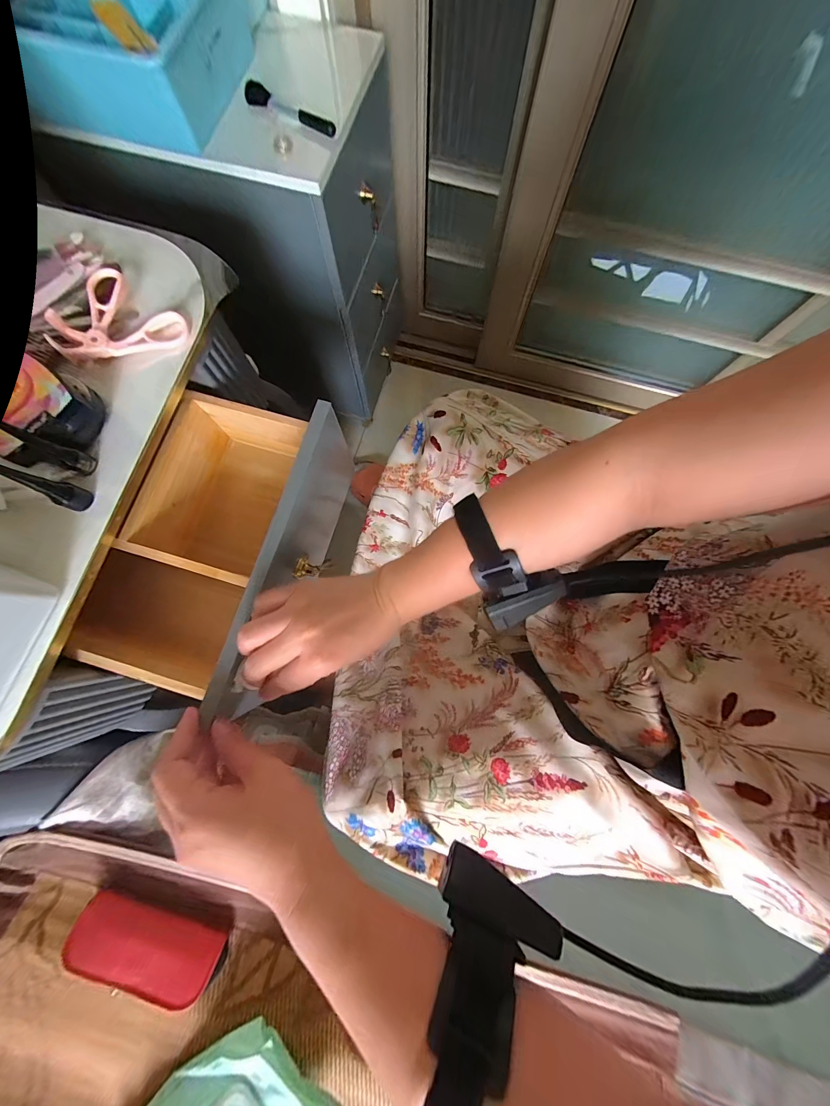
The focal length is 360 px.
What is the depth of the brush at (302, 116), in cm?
42.1
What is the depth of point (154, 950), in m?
0.317
